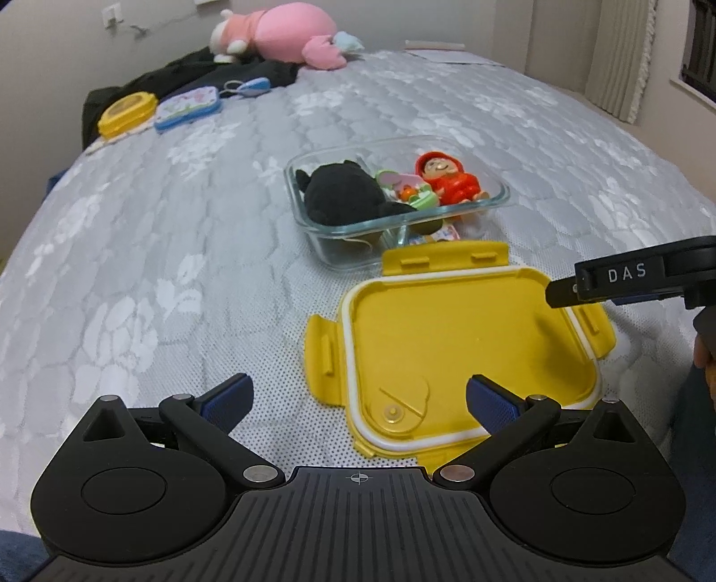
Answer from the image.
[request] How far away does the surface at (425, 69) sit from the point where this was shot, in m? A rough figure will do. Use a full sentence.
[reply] The surface at (425, 69) lies at roughly 0.79m from the camera.
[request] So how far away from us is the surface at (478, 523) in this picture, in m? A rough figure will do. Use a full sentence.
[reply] From where the picture was taken, the surface at (478, 523) is about 0.05m away.
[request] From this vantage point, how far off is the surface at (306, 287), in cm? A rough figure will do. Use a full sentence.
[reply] Relative to the camera, the surface at (306, 287) sits at a depth of 27cm.
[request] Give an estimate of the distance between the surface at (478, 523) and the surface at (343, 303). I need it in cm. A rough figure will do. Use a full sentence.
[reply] As the crow flies, the surface at (478, 523) to the surface at (343, 303) is 21cm.
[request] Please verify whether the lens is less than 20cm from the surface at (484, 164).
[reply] no
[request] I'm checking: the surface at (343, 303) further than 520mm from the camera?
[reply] no
